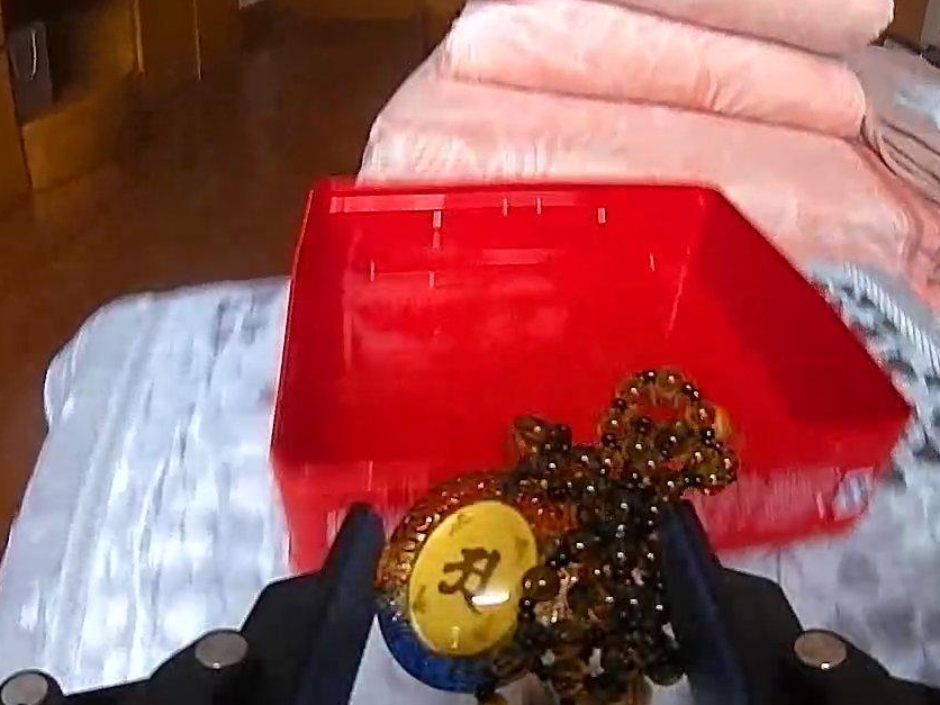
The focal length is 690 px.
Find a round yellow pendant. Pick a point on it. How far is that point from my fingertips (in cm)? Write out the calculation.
Where the fingertips would meet: pixel (521, 534), depth ≈ 13.1 cm
Round yellow pendant: pixel (471, 566), depth ≈ 10.8 cm
Forward = object depth - fingertip depth = 10.8 - 13.1 = -2.3 cm
Right of the fingertips ≈ -0.8 cm
Down from the fingertips ≈ -0.1 cm
Total distance = √(forward² + right² + down²) = √((-2.3)² + (-0.8)² + (-0.1)²) = 2.4 cm
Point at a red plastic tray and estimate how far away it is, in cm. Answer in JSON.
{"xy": [440, 312], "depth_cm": 40.0}
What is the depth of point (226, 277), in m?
1.305
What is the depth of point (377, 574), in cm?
10.9
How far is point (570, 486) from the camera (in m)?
0.121
